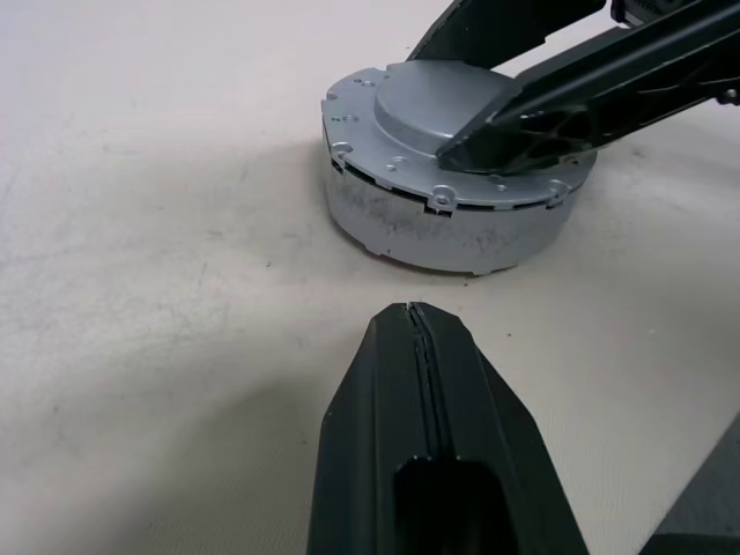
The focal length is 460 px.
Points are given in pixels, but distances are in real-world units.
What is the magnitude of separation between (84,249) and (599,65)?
150 millimetres

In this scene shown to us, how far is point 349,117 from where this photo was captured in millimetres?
143

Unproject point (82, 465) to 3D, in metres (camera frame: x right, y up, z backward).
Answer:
(-0.062, -0.040, -0.097)

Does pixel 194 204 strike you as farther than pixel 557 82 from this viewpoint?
Yes

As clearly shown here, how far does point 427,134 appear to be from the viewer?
0.422ft

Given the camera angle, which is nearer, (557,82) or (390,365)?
(390,365)

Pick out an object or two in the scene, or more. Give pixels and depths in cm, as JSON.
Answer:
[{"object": "motor housing", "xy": [441, 237], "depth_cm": 12.9}]

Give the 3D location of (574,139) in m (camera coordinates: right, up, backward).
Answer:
(0.049, 0.034, -0.109)

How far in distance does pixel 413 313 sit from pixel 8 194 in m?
0.154

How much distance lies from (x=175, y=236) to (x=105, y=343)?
0.043 metres

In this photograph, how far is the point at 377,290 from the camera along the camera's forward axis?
0.138 m

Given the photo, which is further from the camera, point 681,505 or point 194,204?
point 194,204

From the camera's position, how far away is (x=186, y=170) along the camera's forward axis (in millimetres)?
171

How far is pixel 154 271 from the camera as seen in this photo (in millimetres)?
137

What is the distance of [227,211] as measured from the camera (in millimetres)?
157

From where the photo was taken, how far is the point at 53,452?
9.9cm

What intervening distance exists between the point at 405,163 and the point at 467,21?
0.222ft

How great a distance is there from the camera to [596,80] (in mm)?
100
